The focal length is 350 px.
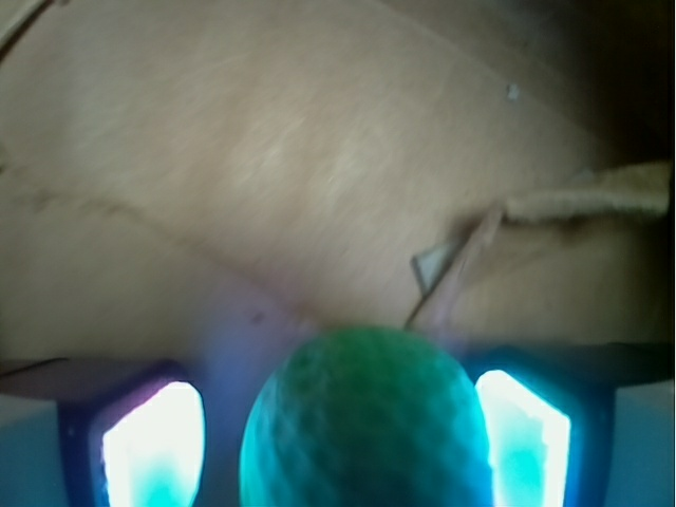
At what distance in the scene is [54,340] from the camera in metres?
0.07

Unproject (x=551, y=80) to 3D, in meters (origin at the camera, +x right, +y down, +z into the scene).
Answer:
(0.051, -0.040, 0.073)

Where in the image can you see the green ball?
(364, 428)

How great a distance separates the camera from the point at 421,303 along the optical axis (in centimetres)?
7.4

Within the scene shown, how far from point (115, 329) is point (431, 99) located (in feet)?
0.26

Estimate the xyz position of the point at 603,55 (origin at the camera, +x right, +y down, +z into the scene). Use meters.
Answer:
(0.065, -0.047, 0.072)

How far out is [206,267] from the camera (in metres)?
0.07

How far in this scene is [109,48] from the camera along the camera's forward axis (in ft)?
0.22

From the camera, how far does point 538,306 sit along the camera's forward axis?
0.247 ft

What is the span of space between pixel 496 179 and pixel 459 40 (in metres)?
0.03

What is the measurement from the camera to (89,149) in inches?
2.61

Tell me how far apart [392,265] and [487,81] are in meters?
0.04

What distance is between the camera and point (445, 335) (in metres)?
0.07

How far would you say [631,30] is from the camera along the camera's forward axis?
7.0cm

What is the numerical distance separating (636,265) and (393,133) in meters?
0.06
